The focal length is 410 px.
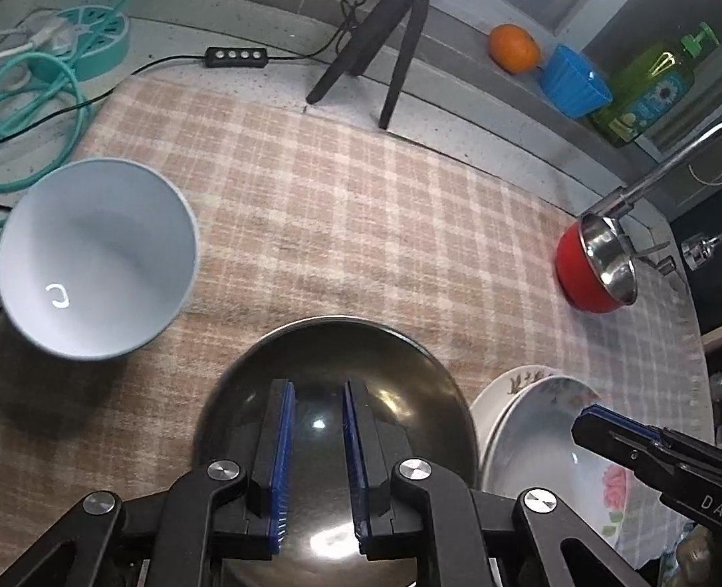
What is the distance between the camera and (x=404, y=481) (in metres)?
0.076

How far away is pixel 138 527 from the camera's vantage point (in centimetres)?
6.0

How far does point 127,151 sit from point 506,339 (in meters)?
0.340

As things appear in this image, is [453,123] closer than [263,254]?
No

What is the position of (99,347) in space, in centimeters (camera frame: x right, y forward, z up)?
(-12.1, 16.2, -2.6)

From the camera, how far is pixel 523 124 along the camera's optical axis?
51.9cm

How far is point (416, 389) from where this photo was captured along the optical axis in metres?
0.219

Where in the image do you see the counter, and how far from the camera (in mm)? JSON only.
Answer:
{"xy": [393, 216], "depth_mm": 335}

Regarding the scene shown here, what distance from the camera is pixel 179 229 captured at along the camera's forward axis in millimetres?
197

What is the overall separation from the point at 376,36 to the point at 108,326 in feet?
1.120

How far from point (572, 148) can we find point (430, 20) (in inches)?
11.53

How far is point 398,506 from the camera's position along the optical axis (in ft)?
0.245

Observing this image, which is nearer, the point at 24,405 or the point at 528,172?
the point at 24,405

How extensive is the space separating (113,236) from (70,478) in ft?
0.465

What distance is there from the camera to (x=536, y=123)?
1.705ft

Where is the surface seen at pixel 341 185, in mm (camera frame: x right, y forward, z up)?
(-15, 327, 88)

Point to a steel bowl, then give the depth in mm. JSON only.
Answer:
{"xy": [393, 369], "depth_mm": 220}

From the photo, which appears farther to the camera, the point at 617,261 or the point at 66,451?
the point at 617,261

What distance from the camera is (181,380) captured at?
0.219m
